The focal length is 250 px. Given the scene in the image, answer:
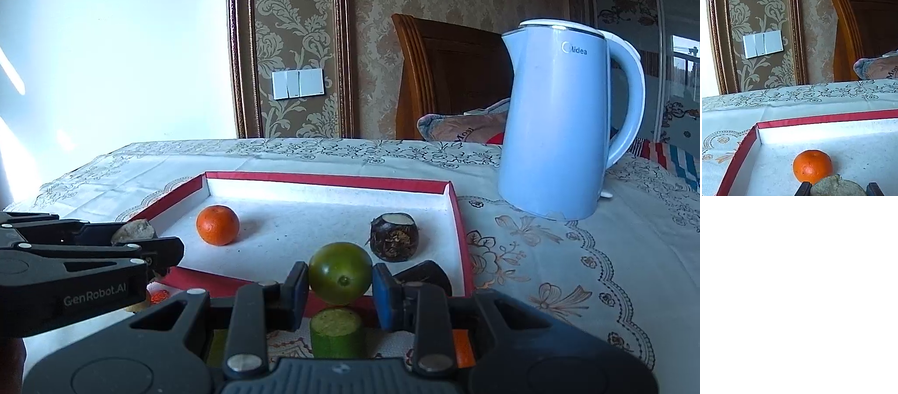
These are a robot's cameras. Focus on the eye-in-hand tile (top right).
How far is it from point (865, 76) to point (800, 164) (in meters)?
0.99

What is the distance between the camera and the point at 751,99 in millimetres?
608

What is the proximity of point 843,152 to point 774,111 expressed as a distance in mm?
212

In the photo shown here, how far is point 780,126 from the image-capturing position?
366mm

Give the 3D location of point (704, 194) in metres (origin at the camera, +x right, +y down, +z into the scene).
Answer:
(-0.119, 0.112, 0.276)

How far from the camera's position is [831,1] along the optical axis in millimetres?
1276

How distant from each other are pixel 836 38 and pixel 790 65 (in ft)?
1.06

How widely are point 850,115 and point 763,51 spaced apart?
713mm

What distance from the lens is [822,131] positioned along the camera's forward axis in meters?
0.37

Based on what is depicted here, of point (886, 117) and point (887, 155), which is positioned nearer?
point (887, 155)

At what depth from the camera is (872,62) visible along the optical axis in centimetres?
119.2

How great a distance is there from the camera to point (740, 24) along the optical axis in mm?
922

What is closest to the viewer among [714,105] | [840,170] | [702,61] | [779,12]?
[840,170]

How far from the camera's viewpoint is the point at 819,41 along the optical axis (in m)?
1.26

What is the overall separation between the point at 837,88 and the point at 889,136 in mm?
283

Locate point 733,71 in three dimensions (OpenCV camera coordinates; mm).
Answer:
(-252, -101, 932)

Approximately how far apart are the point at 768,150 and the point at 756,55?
2.263ft

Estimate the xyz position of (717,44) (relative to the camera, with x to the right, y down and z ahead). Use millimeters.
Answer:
(-300, -195, 874)

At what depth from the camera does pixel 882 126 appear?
1.180 feet

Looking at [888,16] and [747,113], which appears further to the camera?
[888,16]

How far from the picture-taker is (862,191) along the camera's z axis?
127 millimetres

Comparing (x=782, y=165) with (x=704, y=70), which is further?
(x=704, y=70)

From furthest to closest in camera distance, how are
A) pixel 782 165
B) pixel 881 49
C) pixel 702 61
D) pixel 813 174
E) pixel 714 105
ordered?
pixel 881 49
pixel 702 61
pixel 714 105
pixel 782 165
pixel 813 174
